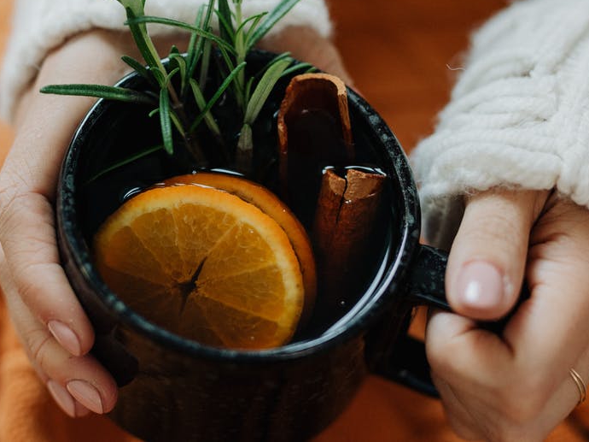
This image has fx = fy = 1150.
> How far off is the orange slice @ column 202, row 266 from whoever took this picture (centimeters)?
About 28.6 centimetres.
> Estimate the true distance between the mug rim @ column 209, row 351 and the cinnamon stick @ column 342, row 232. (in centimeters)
About 5.7 centimetres.
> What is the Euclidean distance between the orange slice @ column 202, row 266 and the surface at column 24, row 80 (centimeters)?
About 10.6 centimetres.
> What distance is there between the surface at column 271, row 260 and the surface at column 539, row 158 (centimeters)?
About 7.8 centimetres.
